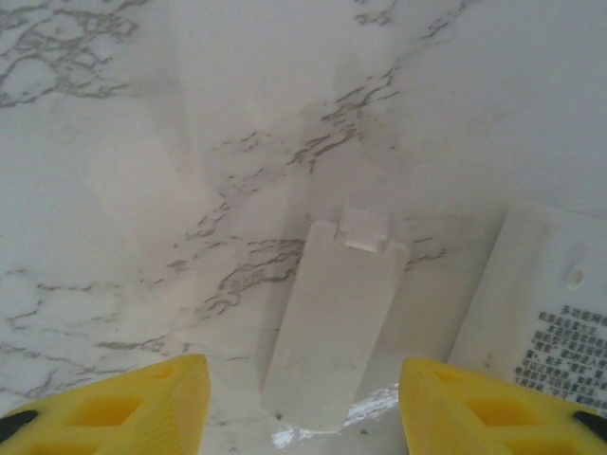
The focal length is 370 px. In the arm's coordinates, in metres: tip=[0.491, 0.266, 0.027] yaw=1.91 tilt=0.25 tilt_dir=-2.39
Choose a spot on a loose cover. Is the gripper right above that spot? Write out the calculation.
Loose cover: at (332, 322)
Where the gripper would land: (309, 351)
Error right in the picture ≈ 0.006 m
Error up in the picture ≈ 0.009 m
Picture right, in the arm's axes = (cos(yaw), sin(yaw)) = (cos(1.91), sin(1.91)) = (-0.333, 0.943)
Picture up, in the arm's axes = (-sin(yaw), cos(yaw)) = (-0.943, -0.333)
Move = error right × picture right + error up × picture up = 0.006 × (-0.333, 0.943) + 0.009 × (-0.943, -0.333) = (-0.010, 0.003) m
Target = tip + move = (0.491, 0.266) + (-0.010, 0.003) = (0.481, 0.269) m
Distance to move = √((-0.010)² + 0.003²) = 0.010 m
Lined up (within 0.02 m)? 0.010 < 0.02, so yes
